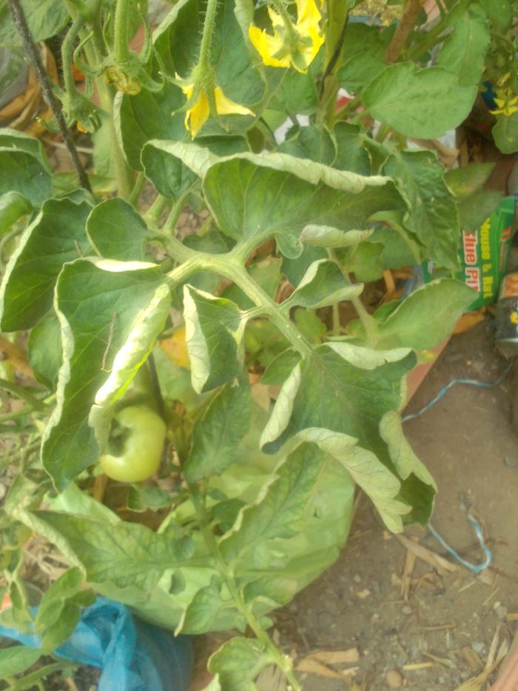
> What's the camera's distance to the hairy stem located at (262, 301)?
Around 50.0 cm.
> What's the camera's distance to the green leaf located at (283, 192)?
Around 50.2 cm.
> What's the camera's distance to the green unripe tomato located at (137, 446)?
Around 69.2 cm.
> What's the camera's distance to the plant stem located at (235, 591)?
Around 62.9 cm.
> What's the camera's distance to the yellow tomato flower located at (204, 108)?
Around 50.4 cm.
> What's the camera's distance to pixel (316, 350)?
Around 52.0 cm.
